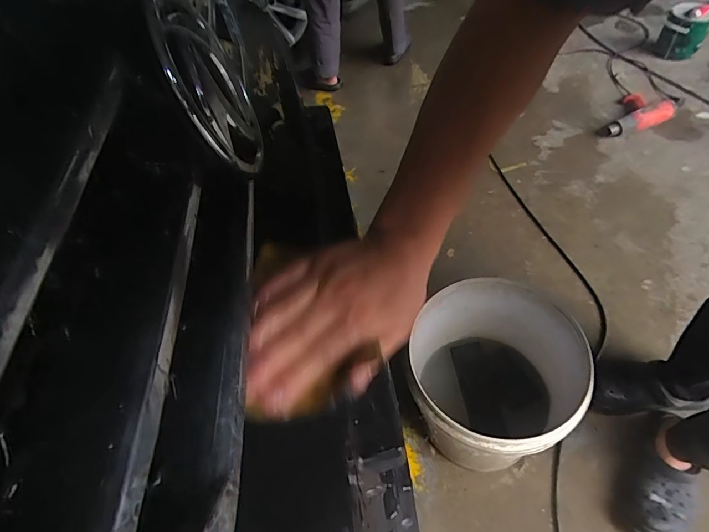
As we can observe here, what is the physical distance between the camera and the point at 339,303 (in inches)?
11.45

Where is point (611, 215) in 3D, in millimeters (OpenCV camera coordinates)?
(839, -163, 1323)

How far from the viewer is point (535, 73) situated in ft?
1.10

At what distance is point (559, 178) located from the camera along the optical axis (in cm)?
149.5

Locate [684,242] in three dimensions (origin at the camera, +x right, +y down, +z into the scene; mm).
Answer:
(995, -71, 1224)

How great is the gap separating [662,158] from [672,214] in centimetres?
31.1

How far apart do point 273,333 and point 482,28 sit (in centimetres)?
29.4

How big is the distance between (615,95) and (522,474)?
169.0 cm

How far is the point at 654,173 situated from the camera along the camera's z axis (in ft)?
4.63

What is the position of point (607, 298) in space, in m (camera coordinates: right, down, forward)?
(0.726, 0.093, 1.165)

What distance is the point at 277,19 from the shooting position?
6.895 feet

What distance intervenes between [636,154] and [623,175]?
150 millimetres

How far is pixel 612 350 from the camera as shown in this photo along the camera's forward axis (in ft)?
3.48

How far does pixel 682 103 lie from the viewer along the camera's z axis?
5.286 feet

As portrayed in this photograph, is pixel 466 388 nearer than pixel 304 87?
Yes

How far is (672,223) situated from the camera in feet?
4.16

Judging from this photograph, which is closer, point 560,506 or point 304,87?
point 560,506

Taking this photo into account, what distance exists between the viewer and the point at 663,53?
1816 millimetres

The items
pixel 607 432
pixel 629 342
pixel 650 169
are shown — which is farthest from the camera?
pixel 650 169

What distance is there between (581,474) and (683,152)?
1.26 meters

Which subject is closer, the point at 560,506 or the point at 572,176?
the point at 560,506

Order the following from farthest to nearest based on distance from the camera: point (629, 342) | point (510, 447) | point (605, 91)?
point (605, 91) > point (629, 342) > point (510, 447)

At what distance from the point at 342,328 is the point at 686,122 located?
6.262 ft
